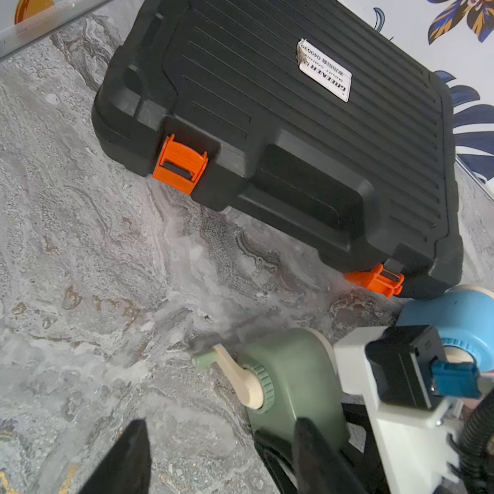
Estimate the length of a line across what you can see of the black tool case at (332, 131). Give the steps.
Actual size ≈ 34.7 cm
Edges: (129, 34), (457, 191)
Apparent size = √((457 - 129)² + (191 - 34)²) = 364 px
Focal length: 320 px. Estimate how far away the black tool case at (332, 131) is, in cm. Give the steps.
Distance = focal length · actual size / apparent size = 320 · 34.7 / 364 = 30.5 cm
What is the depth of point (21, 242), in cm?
23.5
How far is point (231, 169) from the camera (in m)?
0.242
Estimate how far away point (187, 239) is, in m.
0.288
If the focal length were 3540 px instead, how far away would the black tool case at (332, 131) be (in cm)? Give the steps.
Distance = focal length · actual size / apparent size = 3540 · 34.7 / 364 = 337.5 cm
